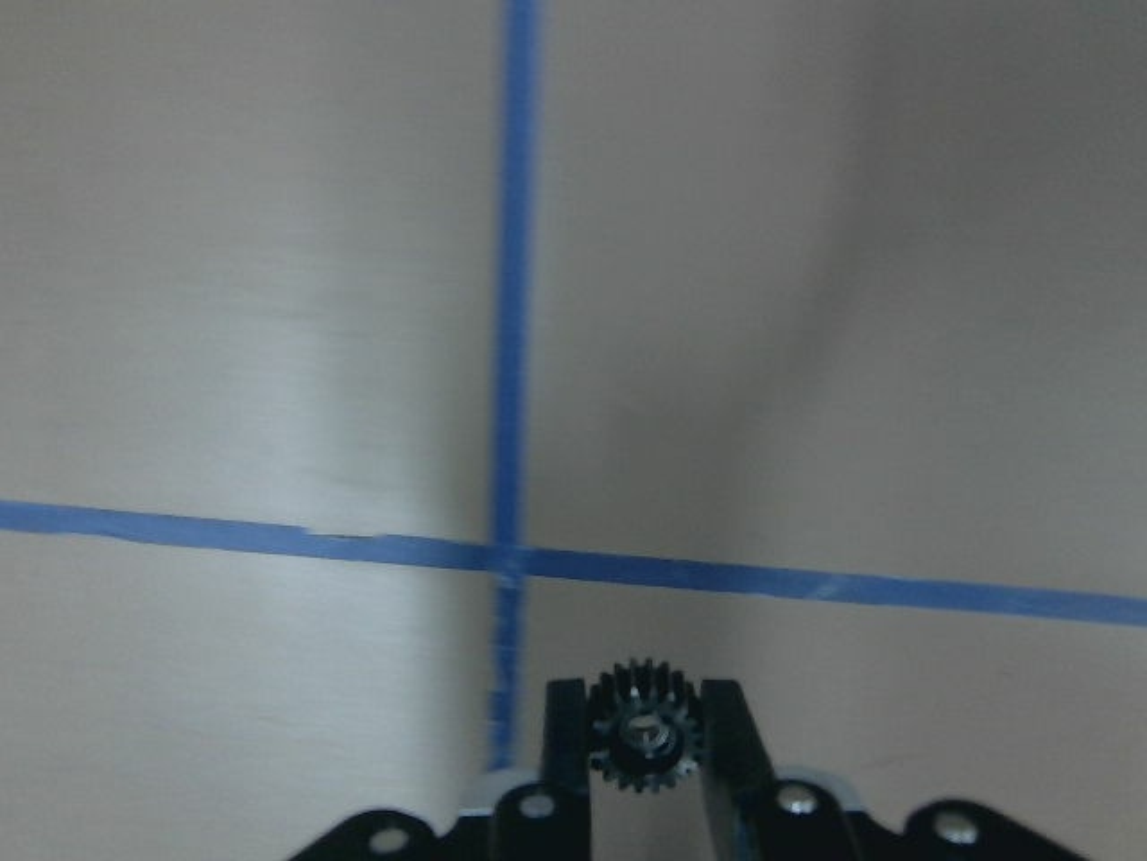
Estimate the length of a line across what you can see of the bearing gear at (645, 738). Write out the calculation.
Real size: about 2.3 cm
Endpoints: (643, 662), (647, 787)
Size in pixels = sqrt((647 - 643)^2 + (787 - 662)^2) = 125 px
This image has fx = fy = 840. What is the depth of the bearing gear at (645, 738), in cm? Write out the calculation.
Depth = focal length * real size / size in pixels = 840 * 2.3 / 125 = 15.5 cm
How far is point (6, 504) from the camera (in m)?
0.27
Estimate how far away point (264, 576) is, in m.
0.28
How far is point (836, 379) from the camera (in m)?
0.27
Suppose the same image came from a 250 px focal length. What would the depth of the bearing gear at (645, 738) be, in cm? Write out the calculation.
Depth = focal length * real size / size in pixels = 250 * 2.3 / 125 = 4.6 cm
